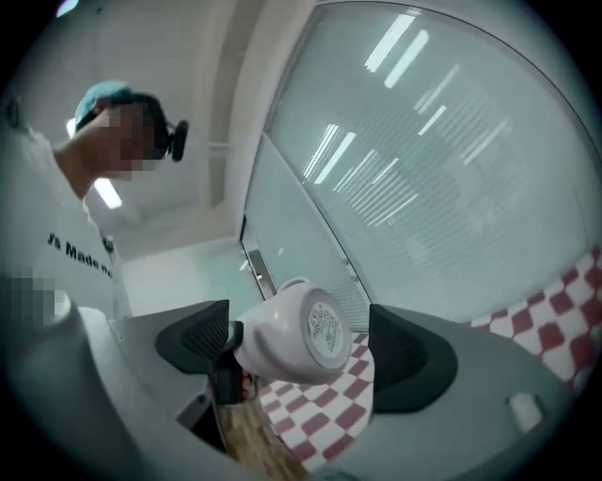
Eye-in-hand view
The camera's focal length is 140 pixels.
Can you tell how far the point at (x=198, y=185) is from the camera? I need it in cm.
218 cm.
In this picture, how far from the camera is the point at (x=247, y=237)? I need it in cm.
236 cm.
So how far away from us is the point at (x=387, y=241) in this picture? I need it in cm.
53 cm.
